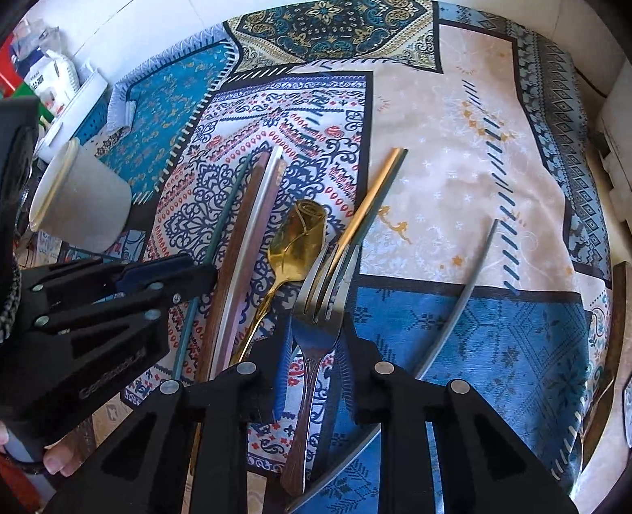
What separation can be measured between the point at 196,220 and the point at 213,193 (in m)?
0.024

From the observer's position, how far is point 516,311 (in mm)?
116

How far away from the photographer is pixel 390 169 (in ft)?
0.495

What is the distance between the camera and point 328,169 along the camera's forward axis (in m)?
0.161

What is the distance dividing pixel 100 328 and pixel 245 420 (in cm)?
6.4

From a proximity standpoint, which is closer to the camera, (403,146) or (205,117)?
(403,146)

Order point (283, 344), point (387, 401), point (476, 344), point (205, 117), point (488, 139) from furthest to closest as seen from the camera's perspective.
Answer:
point (205, 117), point (488, 139), point (476, 344), point (283, 344), point (387, 401)

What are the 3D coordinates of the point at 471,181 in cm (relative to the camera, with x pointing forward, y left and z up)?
(14.3, -10.7, 5.2)

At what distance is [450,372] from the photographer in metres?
0.115

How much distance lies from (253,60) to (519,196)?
0.319m

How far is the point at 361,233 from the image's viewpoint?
0.142 meters

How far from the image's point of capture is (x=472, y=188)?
14.2 cm

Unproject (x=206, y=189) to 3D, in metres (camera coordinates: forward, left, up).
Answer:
(0.181, 0.087, 0.054)

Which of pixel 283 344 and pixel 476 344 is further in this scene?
pixel 476 344

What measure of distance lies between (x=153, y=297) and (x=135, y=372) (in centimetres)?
3.9

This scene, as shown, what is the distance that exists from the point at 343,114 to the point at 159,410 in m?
0.216

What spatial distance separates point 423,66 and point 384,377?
0.923 feet

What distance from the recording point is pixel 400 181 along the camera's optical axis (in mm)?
151

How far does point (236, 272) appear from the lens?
0.148m

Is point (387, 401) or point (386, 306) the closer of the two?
point (387, 401)

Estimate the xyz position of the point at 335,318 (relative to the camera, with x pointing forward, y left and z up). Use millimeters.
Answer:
(113, -9, -28)

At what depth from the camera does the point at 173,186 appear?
0.186 meters

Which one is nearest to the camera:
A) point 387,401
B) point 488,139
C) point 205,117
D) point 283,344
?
point 387,401
